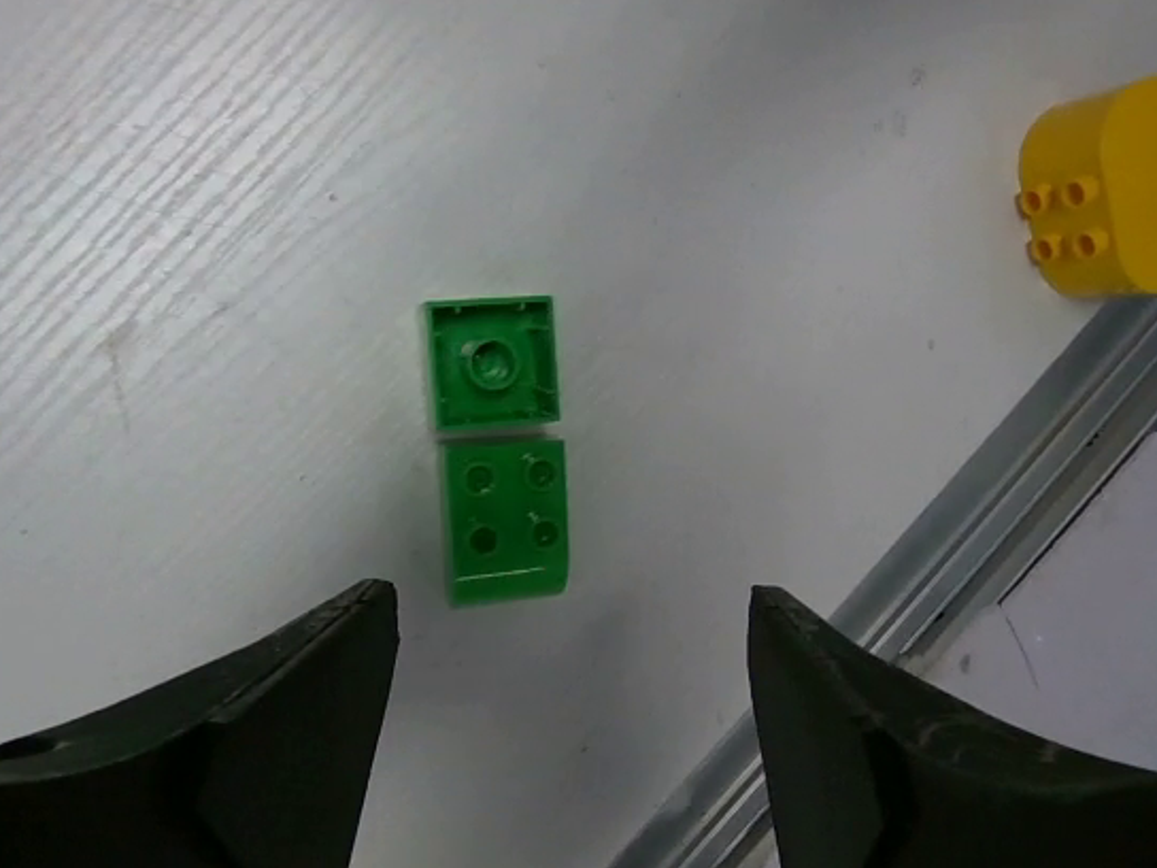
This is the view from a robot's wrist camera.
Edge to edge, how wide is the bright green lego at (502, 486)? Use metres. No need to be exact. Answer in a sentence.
The bright green lego at (502, 486) is roughly 0.03 m across.
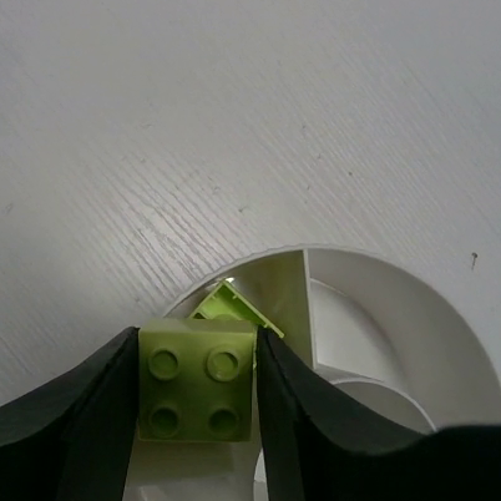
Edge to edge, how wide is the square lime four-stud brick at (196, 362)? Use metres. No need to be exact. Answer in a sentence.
The square lime four-stud brick at (196, 362) is roughly 0.03 m across.
